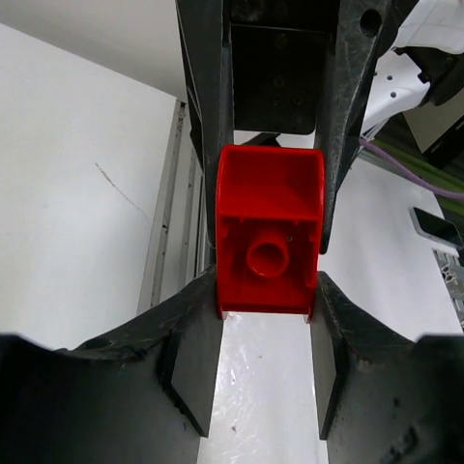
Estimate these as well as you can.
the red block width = 3.2 cm
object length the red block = 5.5 cm
